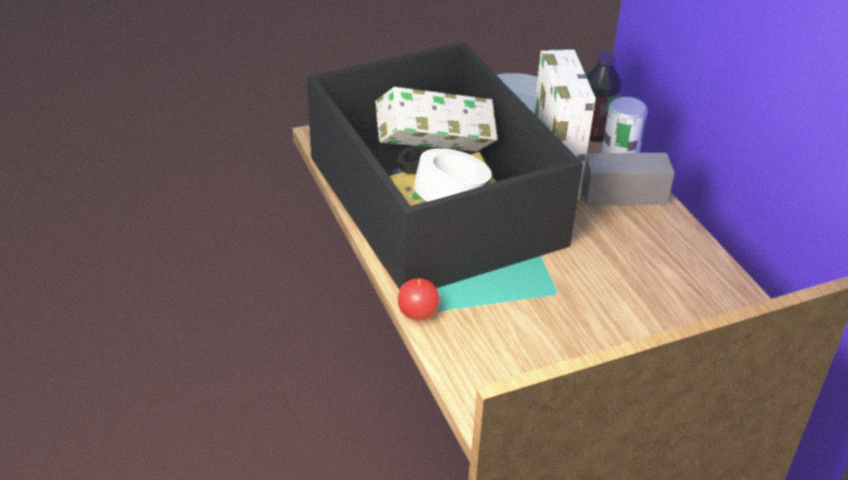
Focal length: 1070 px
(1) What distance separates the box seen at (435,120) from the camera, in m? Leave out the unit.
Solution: 1.73
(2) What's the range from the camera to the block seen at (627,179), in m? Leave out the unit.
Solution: 1.81
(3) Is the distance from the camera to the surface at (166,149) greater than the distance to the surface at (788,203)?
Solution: Yes
